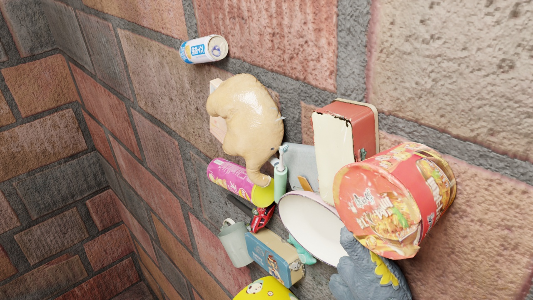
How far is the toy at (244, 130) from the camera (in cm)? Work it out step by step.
Edges: (220, 84), (269, 183)
Real size across the line of sight: about 21.6 cm
Apparent size = sqrt((269 - 220)^2 + (183 - 84)^2) = 110 px
Focal length: about 380 px
Depth = focal length * real size / apparent size = 380 * 21.6 / 110 = 74.6 cm
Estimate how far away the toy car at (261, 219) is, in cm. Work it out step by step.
Edges: (273, 202), (252, 233)
Real size across the line of sight: about 9.0 cm
Apparent size = sqrt((273 - 252)^2 + (233 - 202)^2) = 37 px
Depth = focal length * real size / apparent size = 380 * 9.0 / 37 = 92.4 cm
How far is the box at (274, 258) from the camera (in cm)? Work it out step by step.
Edges: (245, 232), (303, 277)
Real size across the line of sight: about 18.3 cm
Apparent size = sqrt((303 - 245)^2 + (277 - 232)^2) = 73 px
Depth = focal length * real size / apparent size = 380 * 18.3 / 73 = 95.3 cm
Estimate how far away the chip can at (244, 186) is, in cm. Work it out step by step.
Edges: (206, 168), (273, 196)
Real size across the line of sight: about 17.5 cm
Apparent size = sqrt((273 - 206)^2 + (196 - 168)^2) = 73 px
Depth = focal length * real size / apparent size = 380 * 17.5 / 73 = 91.1 cm
